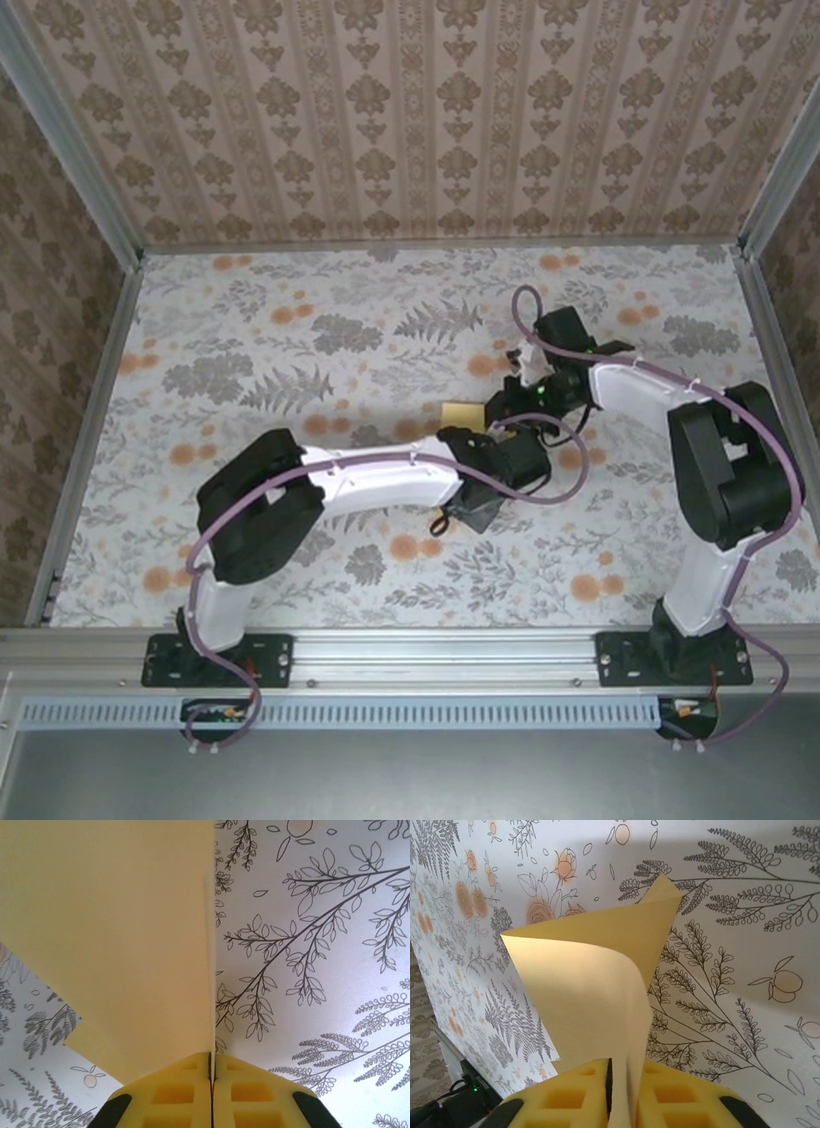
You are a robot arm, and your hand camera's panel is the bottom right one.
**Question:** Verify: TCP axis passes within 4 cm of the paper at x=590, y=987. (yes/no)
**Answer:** yes

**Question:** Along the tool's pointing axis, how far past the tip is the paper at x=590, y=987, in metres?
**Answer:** approximately 0.037 m

